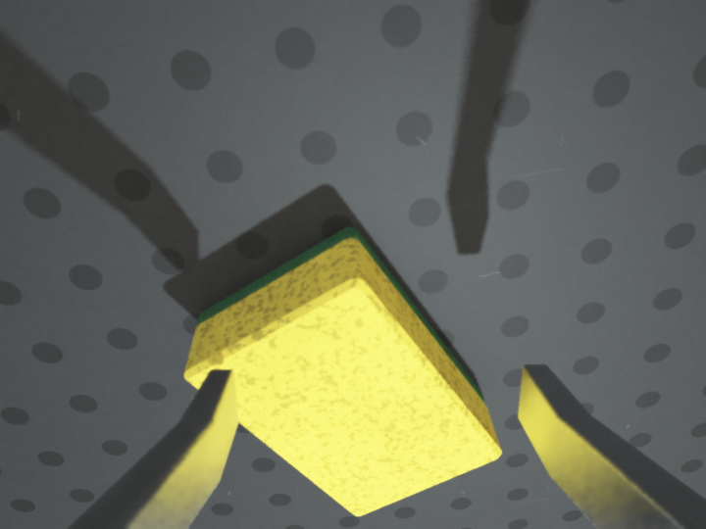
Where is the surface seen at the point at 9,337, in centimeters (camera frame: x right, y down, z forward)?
(-13.2, 2.8, 20.9)

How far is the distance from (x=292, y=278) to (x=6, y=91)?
10.0 centimetres

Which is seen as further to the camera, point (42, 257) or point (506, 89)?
point (42, 257)

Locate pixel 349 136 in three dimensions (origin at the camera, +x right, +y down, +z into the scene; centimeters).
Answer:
(-0.1, -4.0, 17.1)

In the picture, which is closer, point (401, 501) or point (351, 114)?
point (351, 114)

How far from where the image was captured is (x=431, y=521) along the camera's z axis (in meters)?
0.303

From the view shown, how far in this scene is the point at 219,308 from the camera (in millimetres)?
201

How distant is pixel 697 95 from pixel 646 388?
138 millimetres

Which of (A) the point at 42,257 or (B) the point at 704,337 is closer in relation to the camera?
(A) the point at 42,257

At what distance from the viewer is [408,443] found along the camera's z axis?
209 millimetres

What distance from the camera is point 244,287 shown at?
0.659 feet

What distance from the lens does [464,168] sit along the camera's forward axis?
0.591 feet

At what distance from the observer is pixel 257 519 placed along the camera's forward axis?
0.954 feet

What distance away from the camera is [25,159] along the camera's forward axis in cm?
16.9

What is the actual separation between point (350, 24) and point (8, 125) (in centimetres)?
10.6

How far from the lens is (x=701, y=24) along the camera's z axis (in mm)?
158

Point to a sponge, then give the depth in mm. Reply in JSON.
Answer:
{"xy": [346, 377], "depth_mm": 186}

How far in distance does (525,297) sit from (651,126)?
0.074 m
